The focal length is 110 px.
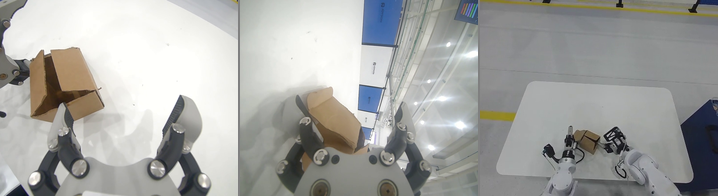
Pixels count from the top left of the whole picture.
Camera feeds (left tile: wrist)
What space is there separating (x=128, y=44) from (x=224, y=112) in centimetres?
26.1

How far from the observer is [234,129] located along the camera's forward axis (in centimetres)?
20.0

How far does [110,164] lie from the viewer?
0.569 ft

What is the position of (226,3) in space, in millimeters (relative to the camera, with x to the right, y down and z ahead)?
(1854, -1633, 1596)

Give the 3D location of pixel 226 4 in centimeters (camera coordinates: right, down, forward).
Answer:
(184.1, -160.3, 158.4)

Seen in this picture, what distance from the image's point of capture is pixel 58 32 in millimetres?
273

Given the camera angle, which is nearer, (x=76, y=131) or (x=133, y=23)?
(x=76, y=131)

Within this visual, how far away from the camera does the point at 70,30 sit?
276 mm

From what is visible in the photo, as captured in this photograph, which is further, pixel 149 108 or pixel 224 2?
pixel 224 2

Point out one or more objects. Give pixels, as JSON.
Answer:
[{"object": "carton", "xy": [65, 84]}]

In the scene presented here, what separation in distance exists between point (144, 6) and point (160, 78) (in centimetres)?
26.4

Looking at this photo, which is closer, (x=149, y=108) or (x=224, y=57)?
(x=149, y=108)

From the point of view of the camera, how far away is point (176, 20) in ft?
1.006

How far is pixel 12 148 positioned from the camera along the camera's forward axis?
17.4cm

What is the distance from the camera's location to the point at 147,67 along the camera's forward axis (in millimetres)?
242

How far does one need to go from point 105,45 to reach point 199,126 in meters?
0.259

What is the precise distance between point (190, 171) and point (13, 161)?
0.851 feet

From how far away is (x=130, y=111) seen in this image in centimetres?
20.5
